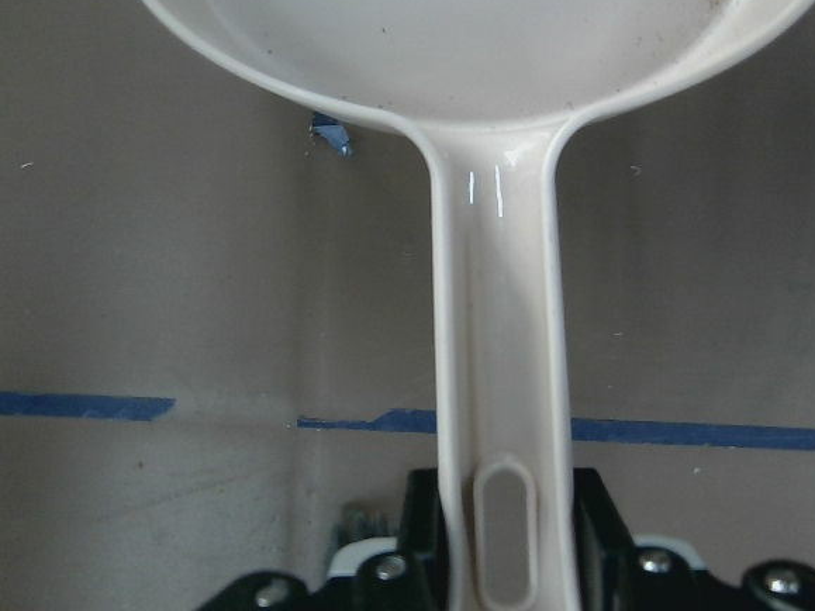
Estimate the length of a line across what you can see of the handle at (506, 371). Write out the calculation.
Actual size ≈ 2.9 cm
Edges: (437, 374), (565, 369)
Apparent size = sqrt((565 - 437)^2 + (374 - 369)^2) = 128 px
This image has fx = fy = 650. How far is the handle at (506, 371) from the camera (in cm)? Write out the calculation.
Depth = focal length * actual size / apparent size = 650 * 2.9 / 128 = 14.7 cm
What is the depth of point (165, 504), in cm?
26.8
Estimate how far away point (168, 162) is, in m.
0.259
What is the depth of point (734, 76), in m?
0.268
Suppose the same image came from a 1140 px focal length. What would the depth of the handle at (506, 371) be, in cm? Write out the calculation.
Depth = focal length * actual size / apparent size = 1140 * 2.9 / 128 = 25.8 cm
